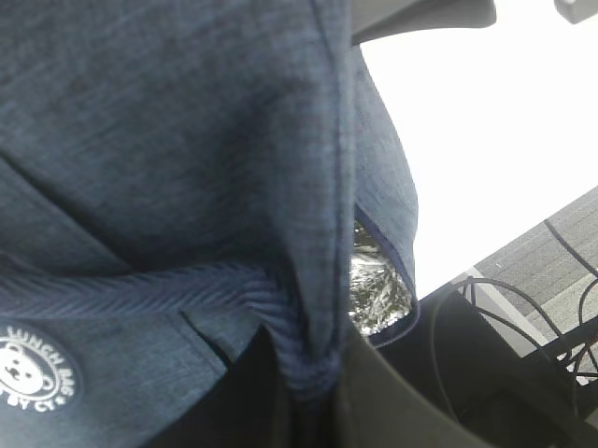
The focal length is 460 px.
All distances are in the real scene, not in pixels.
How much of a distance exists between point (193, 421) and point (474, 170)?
0.321 m

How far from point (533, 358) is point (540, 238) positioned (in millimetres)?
798

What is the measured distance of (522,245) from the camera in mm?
1292

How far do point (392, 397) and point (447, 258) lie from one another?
0.986 ft

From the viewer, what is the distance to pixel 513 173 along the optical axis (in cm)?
35.8

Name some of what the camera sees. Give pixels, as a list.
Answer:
- woven strap [141, 285]

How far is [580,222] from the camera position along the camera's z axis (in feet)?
4.343

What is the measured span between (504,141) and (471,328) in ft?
1.301

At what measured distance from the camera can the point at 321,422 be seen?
0.087 metres

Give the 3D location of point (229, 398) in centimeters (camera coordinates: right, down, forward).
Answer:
(-1.1, 3.1, 7.5)

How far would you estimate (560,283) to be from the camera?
1350 mm

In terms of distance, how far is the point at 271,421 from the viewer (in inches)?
2.70

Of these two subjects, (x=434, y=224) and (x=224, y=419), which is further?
(x=434, y=224)

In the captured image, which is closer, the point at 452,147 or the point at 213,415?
the point at 213,415

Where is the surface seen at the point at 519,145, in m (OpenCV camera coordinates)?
(0.168, -0.049, 0.354)

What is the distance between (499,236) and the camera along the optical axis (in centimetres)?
36.9

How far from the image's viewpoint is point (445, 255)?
357 mm

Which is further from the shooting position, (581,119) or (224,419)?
(581,119)
